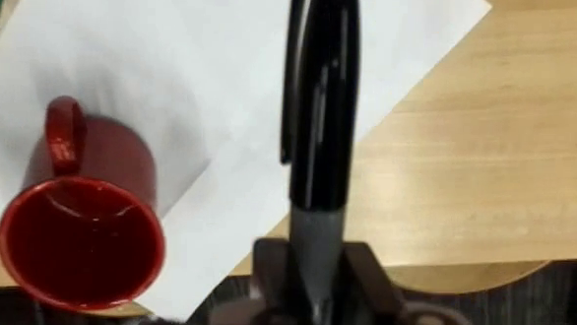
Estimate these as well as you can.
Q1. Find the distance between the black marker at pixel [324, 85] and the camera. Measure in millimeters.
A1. 150 millimeters.

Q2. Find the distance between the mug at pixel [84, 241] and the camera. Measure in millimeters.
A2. 421 millimeters.

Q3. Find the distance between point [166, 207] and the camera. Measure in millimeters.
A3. 459 millimeters.

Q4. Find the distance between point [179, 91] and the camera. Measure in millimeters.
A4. 421 millimeters.

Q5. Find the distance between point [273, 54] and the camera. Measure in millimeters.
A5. 418 millimeters.

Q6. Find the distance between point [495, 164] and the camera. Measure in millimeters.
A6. 479 millimeters.

